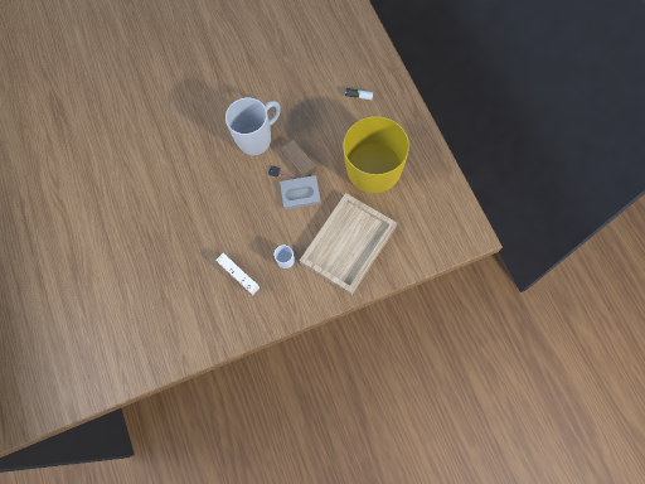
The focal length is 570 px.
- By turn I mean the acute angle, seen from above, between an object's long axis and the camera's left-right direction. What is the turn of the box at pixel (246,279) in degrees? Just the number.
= 43
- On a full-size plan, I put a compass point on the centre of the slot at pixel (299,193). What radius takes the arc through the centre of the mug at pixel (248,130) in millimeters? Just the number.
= 137
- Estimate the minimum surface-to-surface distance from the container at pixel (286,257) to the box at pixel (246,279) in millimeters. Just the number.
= 48
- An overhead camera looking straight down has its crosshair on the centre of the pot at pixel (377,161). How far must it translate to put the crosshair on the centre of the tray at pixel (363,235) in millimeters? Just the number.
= 149
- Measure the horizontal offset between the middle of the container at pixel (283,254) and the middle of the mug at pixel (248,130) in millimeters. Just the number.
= 233
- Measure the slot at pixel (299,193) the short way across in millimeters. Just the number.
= 21
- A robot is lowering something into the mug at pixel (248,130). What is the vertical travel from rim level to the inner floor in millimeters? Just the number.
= 81
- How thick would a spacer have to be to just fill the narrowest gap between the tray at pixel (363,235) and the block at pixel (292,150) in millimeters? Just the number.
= 72
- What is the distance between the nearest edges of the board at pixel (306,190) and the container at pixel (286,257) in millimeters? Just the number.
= 76
